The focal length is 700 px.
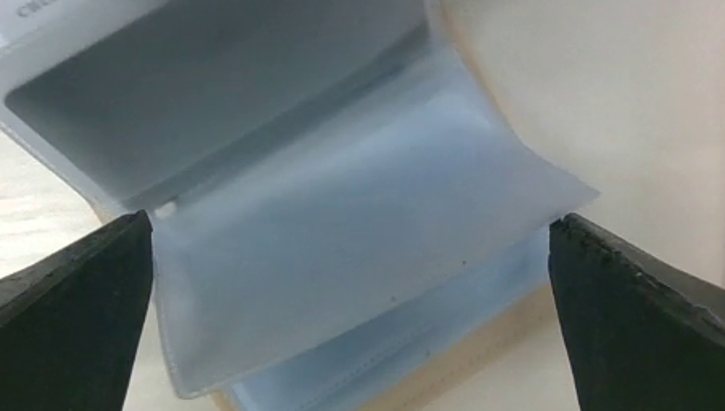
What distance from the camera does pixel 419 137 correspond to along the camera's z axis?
0.573ft

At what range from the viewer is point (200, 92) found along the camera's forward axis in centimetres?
14.3

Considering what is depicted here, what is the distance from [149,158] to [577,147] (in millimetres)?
114

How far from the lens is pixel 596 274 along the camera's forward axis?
0.400 feet

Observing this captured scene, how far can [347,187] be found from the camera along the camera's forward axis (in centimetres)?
17.0

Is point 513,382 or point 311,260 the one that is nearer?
point 311,260

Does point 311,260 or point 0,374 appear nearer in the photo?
point 0,374

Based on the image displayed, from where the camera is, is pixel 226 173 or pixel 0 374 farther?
pixel 226 173

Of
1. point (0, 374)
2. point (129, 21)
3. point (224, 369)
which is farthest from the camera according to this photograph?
point (224, 369)

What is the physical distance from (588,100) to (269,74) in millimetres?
93

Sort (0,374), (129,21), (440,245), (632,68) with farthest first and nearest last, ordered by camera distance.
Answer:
(632,68) → (440,245) → (129,21) → (0,374)

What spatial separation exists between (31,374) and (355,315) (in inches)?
2.75

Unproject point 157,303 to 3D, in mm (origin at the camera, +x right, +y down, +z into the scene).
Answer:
(-46, 22, 158)

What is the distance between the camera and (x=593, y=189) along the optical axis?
19.4 cm

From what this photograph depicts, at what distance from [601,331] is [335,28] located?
81 millimetres

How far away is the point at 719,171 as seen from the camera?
0.663 feet

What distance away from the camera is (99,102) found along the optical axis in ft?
0.429

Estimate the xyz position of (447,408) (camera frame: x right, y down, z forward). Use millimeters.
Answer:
(24, 57, 201)

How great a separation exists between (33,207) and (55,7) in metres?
0.050

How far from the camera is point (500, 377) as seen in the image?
0.202 metres

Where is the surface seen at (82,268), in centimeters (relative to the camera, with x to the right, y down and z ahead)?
(-4.4, 1.0, 11.1)

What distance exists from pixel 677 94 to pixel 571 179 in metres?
0.041

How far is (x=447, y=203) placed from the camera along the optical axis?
169mm
